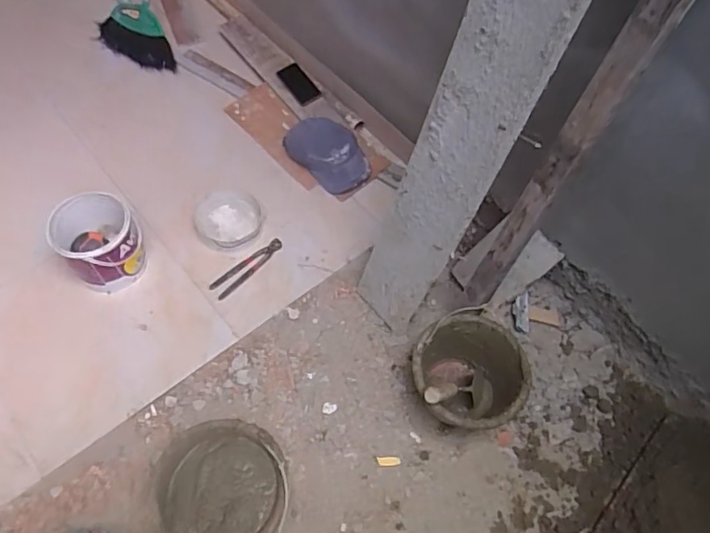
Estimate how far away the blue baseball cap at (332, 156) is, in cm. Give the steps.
Opposite edges: (297, 123), (363, 183)
Real span ≈ 25.1 cm
Span in the image = sqrt((363 - 297)^2 + (183 - 123)^2) = 89 px
Focal length ≈ 550 px
Distance = focal length * real span / span in the image = 550 * 25.1 / 89 = 155.1 cm
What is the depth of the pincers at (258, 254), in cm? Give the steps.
Opposite edges: (211, 290), (278, 238)
Real span ≈ 21.9 cm
Span in the image = sqrt((278 - 211)^2 + (290 - 238)^2) = 85 px
Distance = focal length * real span / span in the image = 550 * 21.9 / 85 = 141.7 cm
